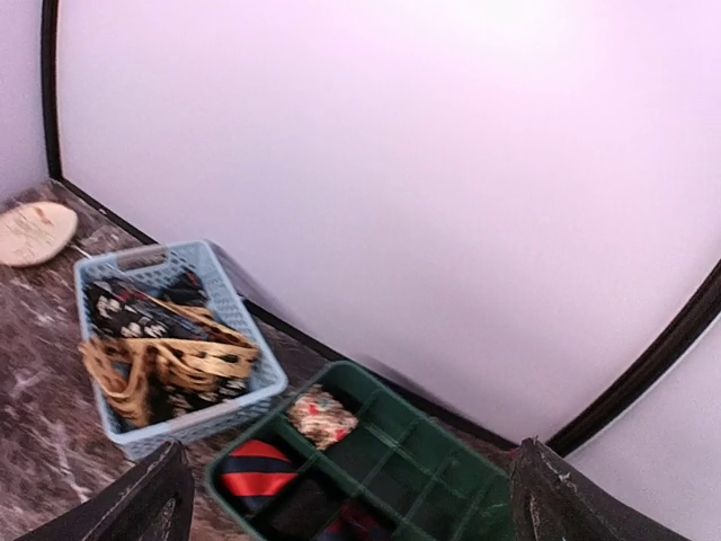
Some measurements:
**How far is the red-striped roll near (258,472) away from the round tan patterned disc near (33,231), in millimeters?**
~627 mm.

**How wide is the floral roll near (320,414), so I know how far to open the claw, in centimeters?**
~6.8 cm.

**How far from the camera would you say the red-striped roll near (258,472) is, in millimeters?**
~336 mm.

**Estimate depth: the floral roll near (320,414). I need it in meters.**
~0.404 m.

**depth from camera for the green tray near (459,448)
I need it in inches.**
~16.1 in.

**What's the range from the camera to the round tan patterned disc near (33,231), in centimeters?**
~56.4 cm.

